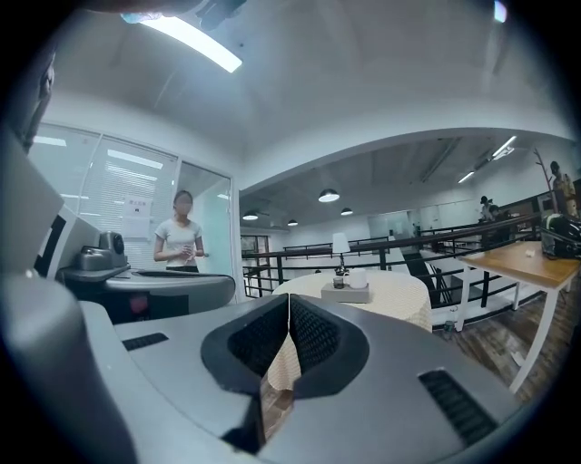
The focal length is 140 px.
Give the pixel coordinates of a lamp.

(339, 245)

